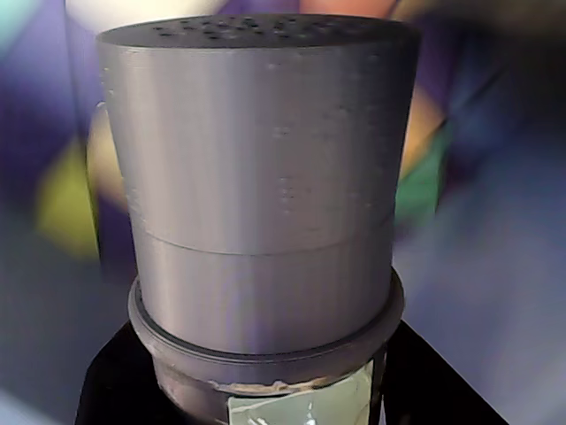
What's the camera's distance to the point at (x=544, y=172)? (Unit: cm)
16.9 cm
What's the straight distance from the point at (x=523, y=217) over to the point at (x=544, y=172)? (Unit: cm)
1.6 cm
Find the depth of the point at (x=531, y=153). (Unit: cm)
16.7 cm
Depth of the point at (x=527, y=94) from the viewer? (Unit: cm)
15.9 cm
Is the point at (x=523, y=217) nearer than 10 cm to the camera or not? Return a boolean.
False
